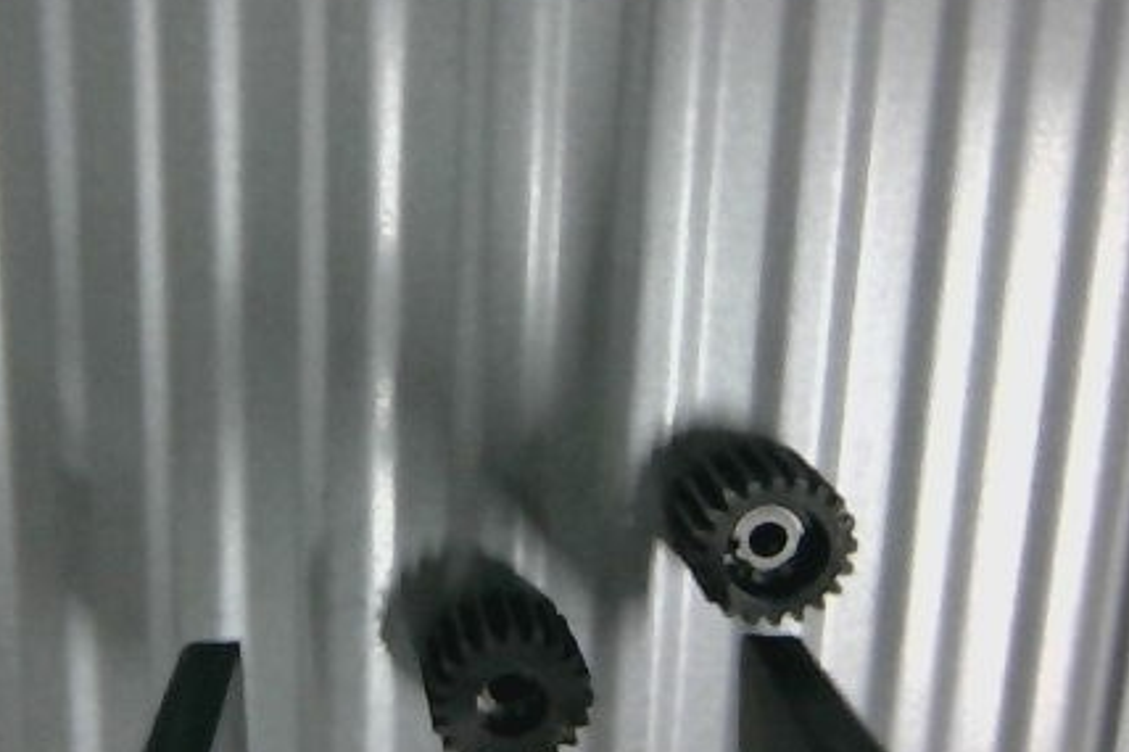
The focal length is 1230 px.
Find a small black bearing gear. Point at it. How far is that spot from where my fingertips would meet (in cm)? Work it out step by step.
Where the fingertips would meet: at (488, 697), depth ≈ 16.0 cm
Small black bearing gear: at (758, 526), depth ≈ 16.0 cm
Ahead = object depth − fingertip depth = 16.0 − 16.0 = 0.0 cm
Right of the fingertips ≈ 3.5 cm
Down from the fingertips ≈ -2.2 cm
Total distance = √(ahead² + right² + down²) = √(0.0² + 3.5² + (-2.2)²) = 4.1 cm
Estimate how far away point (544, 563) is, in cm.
16.7
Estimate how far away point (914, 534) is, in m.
0.169
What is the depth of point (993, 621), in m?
0.172
